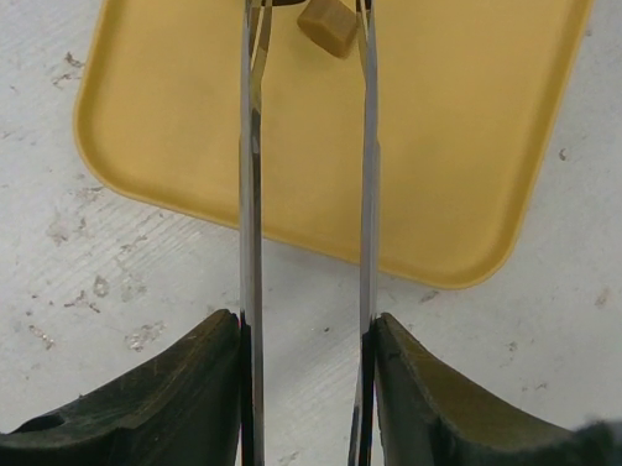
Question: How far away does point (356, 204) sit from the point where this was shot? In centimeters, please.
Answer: Close to 27.1 centimeters.

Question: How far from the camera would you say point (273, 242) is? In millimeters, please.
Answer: I'd estimate 272 millimeters.

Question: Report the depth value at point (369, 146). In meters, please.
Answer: The camera is 0.270 meters from point (369, 146).

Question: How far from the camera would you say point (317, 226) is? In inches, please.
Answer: Somewhere near 10.7 inches.

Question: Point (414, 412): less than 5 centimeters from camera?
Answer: No.

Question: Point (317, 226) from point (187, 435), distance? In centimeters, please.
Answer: That's roughly 18.7 centimeters.

